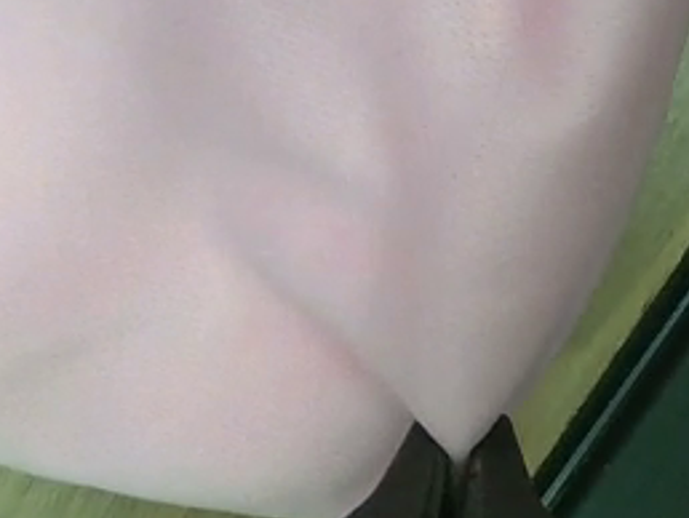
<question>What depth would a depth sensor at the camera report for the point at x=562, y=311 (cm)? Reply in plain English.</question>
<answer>The picture puts the point at x=562, y=311 at a depth of 13.9 cm.</answer>
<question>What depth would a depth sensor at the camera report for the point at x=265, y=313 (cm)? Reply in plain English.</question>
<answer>The picture puts the point at x=265, y=313 at a depth of 16.8 cm.</answer>
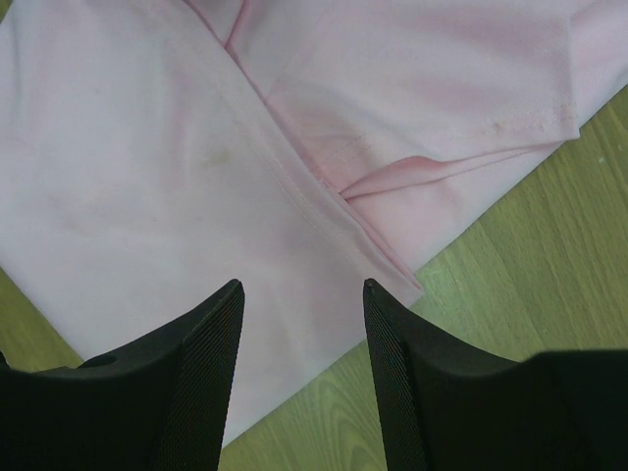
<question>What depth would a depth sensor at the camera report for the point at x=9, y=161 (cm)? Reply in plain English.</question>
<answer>The picture puts the point at x=9, y=161 at a depth of 22.9 cm.</answer>
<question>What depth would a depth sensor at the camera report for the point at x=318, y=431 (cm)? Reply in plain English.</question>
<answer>The picture puts the point at x=318, y=431 at a depth of 23.5 cm.</answer>
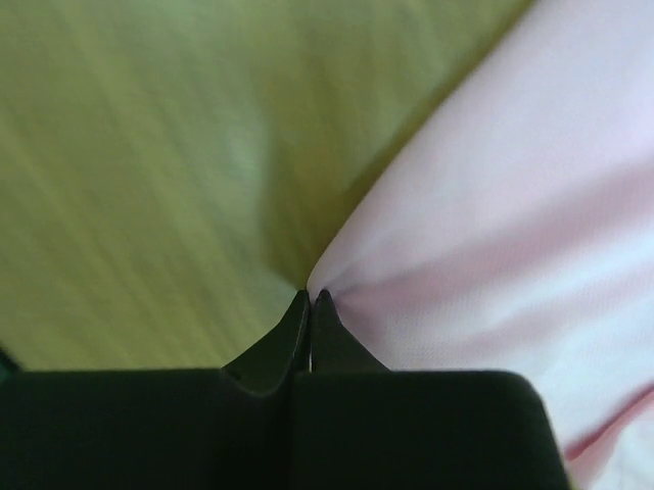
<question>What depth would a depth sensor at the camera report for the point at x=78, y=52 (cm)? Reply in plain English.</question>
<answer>The picture puts the point at x=78, y=52 at a depth of 11.3 cm.</answer>
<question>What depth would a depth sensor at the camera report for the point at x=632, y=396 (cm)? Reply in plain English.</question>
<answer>The picture puts the point at x=632, y=396 at a depth of 16.8 cm.</answer>
